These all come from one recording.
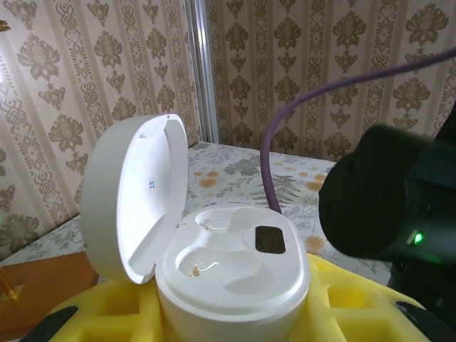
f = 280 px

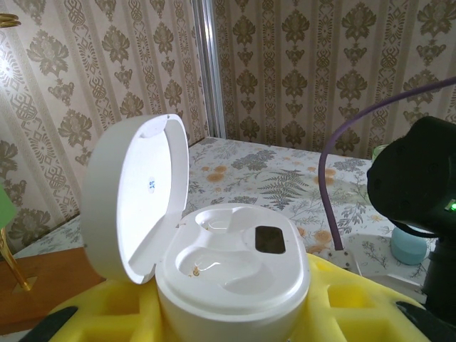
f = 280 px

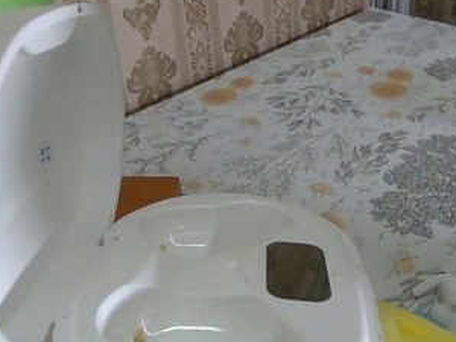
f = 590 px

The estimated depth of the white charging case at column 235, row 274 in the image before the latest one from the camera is 7.0 centimetres.
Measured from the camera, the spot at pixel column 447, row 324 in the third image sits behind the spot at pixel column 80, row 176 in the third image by 27.1 centimetres.
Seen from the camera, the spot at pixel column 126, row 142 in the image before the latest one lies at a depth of 7.0 centimetres.
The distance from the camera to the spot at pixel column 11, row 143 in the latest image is 8.0 centimetres.
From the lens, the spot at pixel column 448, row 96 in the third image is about 61.3 centimetres away.
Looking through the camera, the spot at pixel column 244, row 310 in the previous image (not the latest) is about 6.0 centimetres away.
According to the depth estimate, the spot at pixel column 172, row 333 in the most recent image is 7.2 centimetres from the camera.
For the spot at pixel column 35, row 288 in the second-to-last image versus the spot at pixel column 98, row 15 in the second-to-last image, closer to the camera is the spot at pixel column 35, row 288 in the second-to-last image.
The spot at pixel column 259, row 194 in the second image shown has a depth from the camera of 56.0 centimetres.
